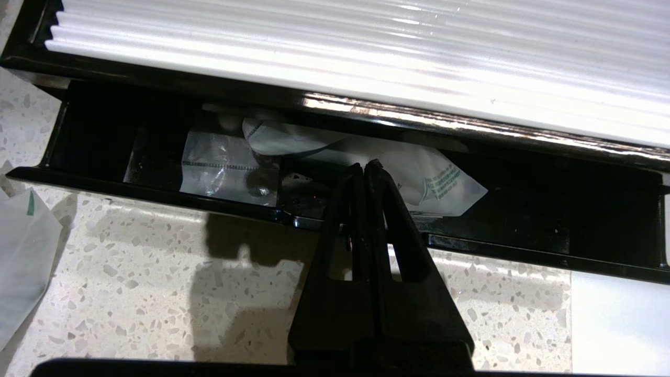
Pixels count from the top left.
What is the distance between the camera and pixel [209, 303]? Answer in a sentence.
From the look of it, pixel [209, 303] is 150 millimetres from the camera.

closer one? pixel [390, 174] / pixel [555, 258]
Answer in a sentence.
From the camera's viewpoint, the closer of pixel [390, 174] and pixel [555, 258] is pixel [555, 258].

How far is pixel [79, 203] from where the picture was taken? Answer in a sentence.
Seen from the camera, pixel [79, 203] lies at a depth of 157 millimetres.

How much is the distance from pixel [555, 258] to pixel [390, 174]? Answer in a sentence.
As the crow flies, pixel [555, 258] to pixel [390, 174] is 61 millimetres.

From the camera, how far is pixel [493, 342]? Answer in a sentence.
The depth at pixel [493, 342] is 150 millimetres.

